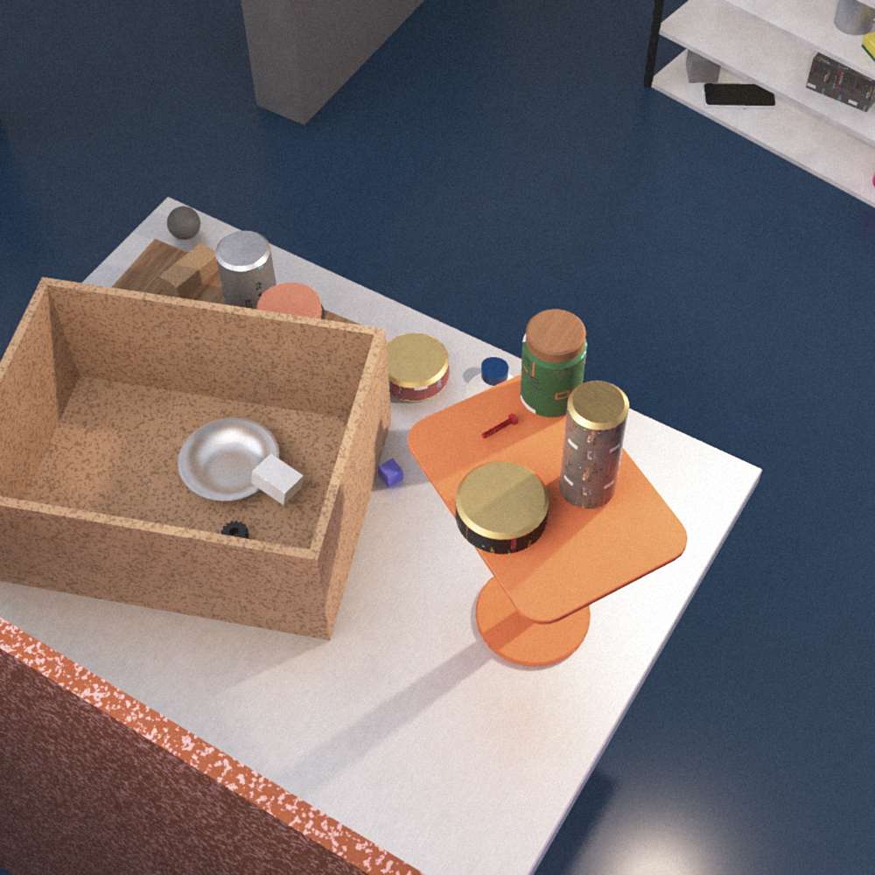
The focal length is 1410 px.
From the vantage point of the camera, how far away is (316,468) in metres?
1.647

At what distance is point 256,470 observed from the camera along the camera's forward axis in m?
1.582

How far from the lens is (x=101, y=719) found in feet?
3.487

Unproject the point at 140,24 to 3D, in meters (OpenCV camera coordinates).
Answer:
(-0.668, -0.930, 3.172)

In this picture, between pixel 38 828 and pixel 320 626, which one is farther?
pixel 38 828

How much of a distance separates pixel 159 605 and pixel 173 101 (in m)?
1.756

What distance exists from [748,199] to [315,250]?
0.872 metres

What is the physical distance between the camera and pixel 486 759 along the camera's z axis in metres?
1.440

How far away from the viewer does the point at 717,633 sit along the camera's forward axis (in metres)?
2.267

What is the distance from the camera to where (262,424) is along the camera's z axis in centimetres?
168.5

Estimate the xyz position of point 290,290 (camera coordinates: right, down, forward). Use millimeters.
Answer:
(-172, -173, 1654)

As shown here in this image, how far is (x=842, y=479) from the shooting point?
2.436m

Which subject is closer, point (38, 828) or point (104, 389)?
point (38, 828)

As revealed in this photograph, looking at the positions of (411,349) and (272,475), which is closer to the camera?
(272,475)

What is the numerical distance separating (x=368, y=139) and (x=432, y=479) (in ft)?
5.735

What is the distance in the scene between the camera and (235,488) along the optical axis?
1.627 metres

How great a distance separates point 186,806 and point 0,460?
57.7 centimetres
